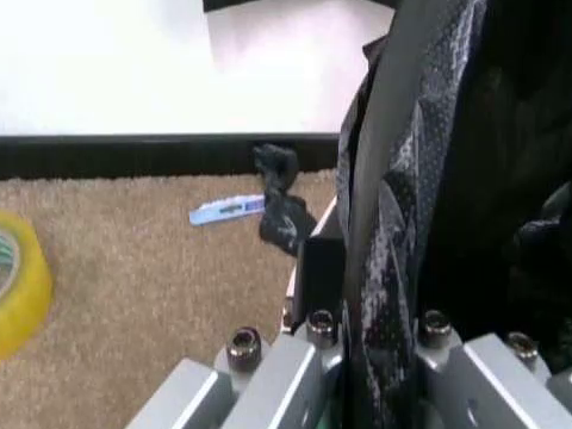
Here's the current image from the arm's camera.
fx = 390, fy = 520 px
> Find the distance between the point at (29, 113) and the camera.
about 47.7cm
> what is distance of the point at (277, 263) to the camera
about 50.6cm
> Is the point at (299, 97) or is the point at (6, 391) the farther one from the camera?
the point at (299, 97)
